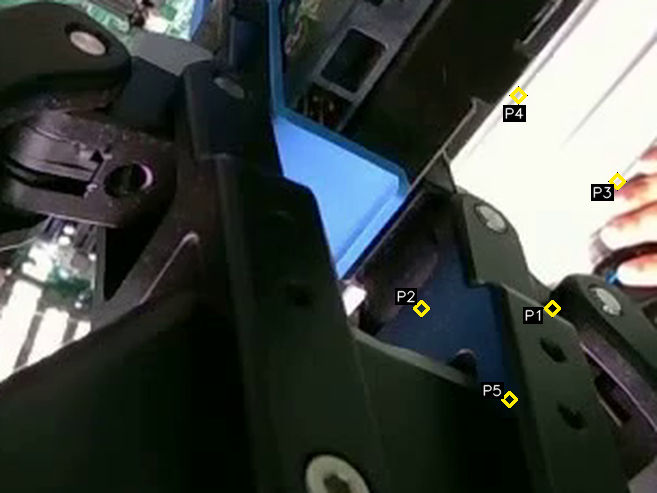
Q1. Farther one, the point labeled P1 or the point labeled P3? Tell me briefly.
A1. Probably the point labeled P3.

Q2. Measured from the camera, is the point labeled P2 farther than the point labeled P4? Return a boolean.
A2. false

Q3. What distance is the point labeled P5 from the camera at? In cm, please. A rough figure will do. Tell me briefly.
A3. Roughly 9 cm.

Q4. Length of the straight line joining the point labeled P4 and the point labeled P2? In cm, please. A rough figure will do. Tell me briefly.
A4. Around 35 cm, point to point.

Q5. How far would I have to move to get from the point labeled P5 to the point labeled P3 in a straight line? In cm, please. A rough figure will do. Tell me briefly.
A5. ~42 cm

